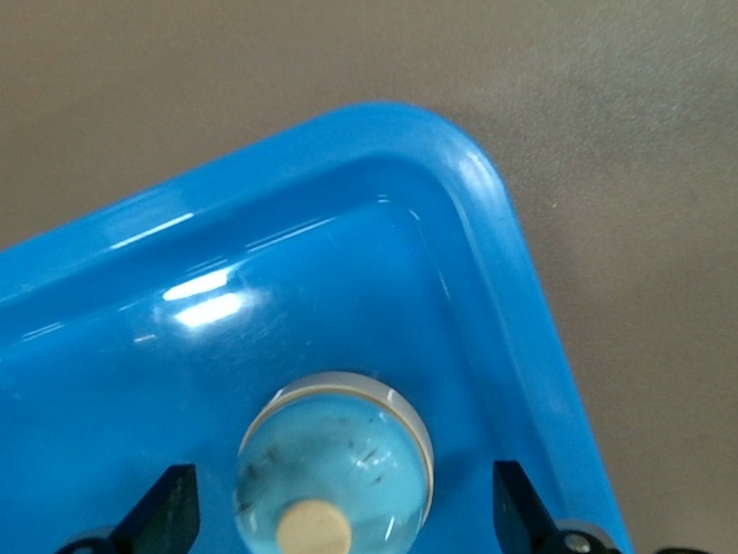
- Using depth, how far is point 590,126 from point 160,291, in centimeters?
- Straight line: 14.9 cm.
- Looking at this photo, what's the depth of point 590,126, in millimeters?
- Approximately 154 mm.
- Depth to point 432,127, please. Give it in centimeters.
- About 12.6 cm.
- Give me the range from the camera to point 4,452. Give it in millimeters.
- The camera is 183 mm from point 4,452.
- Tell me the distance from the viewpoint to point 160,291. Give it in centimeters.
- Its depth is about 16.9 cm.
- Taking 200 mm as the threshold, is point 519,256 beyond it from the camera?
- Nope.
